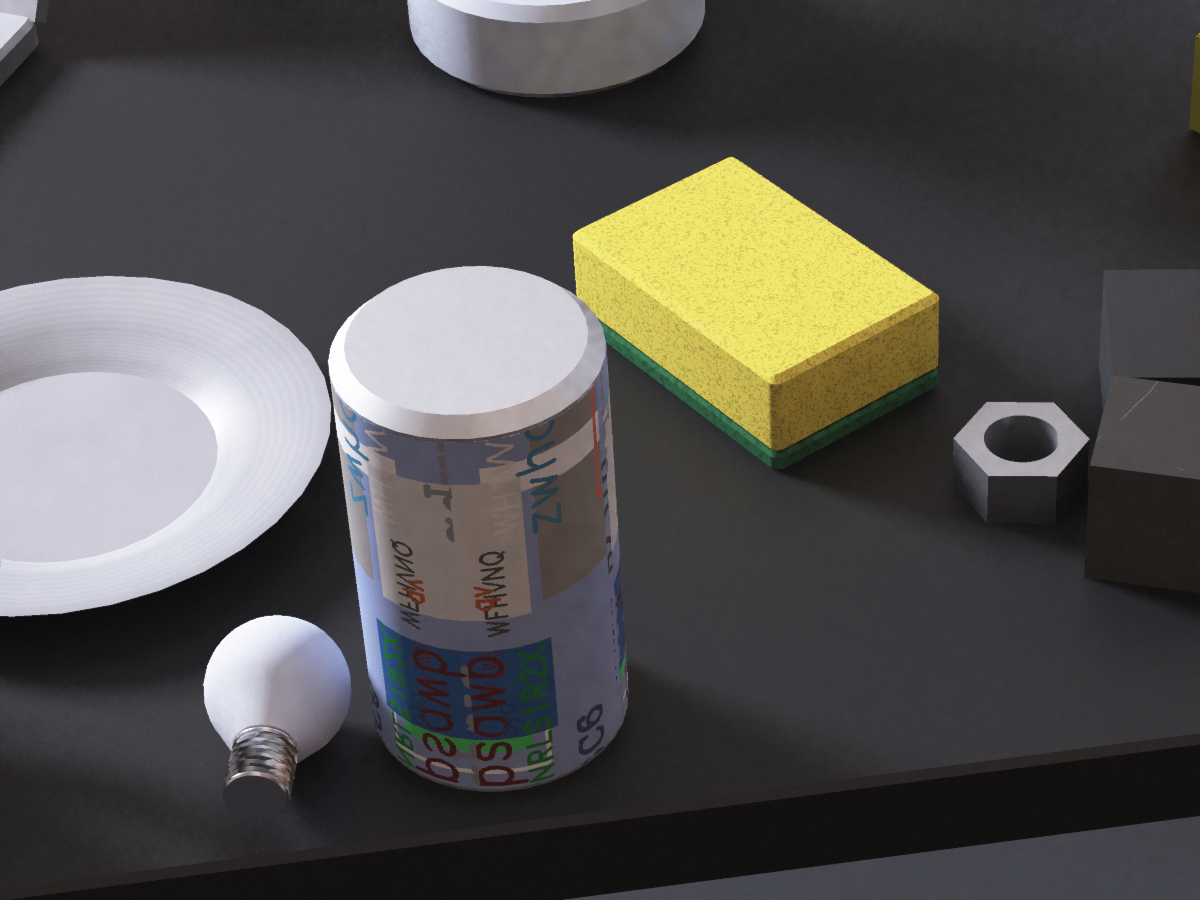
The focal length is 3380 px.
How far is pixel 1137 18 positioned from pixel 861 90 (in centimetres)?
10.0

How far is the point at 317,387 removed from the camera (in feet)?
3.16

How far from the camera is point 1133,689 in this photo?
0.87m

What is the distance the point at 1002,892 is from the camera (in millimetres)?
1834

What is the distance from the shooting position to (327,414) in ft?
3.13

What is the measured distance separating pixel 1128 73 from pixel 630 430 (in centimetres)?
23.8

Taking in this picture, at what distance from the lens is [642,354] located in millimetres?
982

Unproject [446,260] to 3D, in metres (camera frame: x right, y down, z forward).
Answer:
(-0.047, -0.058, 1.033)

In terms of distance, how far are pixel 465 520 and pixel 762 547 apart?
0.15 meters

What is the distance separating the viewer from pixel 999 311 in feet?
3.28

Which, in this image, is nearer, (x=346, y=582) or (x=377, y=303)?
(x=377, y=303)

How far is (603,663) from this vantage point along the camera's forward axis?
84.2 centimetres

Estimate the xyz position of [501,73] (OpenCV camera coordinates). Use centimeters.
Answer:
(-3.2, -12.2, 109.4)

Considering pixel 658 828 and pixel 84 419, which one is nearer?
pixel 658 828

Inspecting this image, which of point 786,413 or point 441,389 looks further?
point 786,413

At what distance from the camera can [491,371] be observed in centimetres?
79.0

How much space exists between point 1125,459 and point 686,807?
0.488ft
